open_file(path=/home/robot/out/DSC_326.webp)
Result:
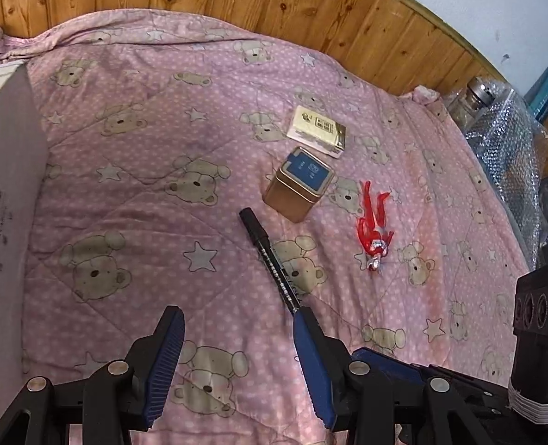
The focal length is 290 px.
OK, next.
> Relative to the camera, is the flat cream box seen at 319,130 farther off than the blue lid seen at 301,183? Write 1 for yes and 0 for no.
1
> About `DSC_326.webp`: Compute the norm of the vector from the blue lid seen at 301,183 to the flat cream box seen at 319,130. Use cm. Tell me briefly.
12.9 cm
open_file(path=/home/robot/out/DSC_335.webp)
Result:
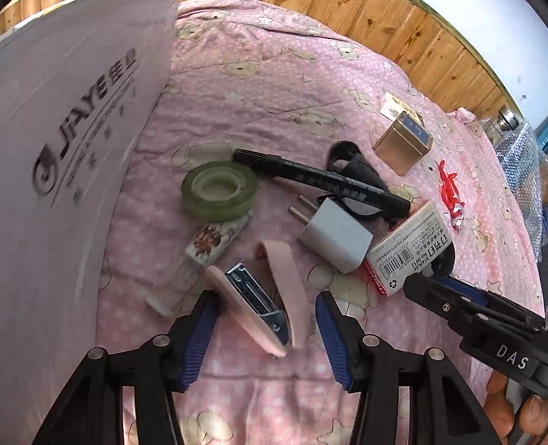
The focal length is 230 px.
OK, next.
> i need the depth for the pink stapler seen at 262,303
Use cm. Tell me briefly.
10.9 cm from the camera.
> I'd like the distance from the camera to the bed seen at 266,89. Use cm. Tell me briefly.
I'd say 23.1 cm.
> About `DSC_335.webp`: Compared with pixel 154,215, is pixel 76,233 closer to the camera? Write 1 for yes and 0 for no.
1
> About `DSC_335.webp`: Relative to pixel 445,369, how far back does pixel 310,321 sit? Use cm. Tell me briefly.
About 6.5 cm.
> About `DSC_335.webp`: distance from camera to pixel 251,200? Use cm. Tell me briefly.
Approximately 13.9 cm.
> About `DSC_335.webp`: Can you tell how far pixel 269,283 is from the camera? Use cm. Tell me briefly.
Approximately 13.0 cm.
